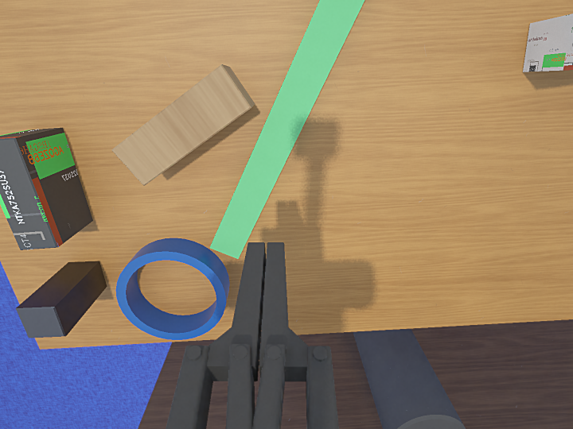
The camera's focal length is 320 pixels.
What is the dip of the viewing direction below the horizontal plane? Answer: 67°.
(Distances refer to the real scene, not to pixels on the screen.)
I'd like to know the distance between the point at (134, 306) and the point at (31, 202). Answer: 4.7in.
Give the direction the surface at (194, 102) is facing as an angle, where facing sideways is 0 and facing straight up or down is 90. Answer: 90°.
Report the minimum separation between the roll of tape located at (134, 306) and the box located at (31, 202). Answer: 1.7in.
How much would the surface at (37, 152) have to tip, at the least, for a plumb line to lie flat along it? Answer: 0°.
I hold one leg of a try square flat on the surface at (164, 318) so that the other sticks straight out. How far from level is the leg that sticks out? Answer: 0°.
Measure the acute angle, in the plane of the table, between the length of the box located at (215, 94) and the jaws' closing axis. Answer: 34°.
